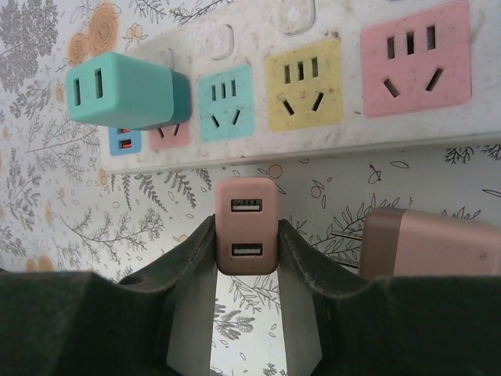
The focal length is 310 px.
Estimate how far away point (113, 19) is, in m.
0.247
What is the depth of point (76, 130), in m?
0.290
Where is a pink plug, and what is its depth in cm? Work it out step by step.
Position in the image: (246, 204)
Edges: (246, 178), (246, 274)
Apparent span = 274 - 178 = 96 px
Physical span ≈ 4.0 cm
Distance from the camera = focal length * physical span / apparent span = 310 * 4.0 / 96 = 12.9 cm
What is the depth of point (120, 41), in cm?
24.3
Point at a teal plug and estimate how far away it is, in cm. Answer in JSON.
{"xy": [122, 91], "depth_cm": 13.0}
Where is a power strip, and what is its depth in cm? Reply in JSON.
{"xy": [258, 31], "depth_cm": 14.0}
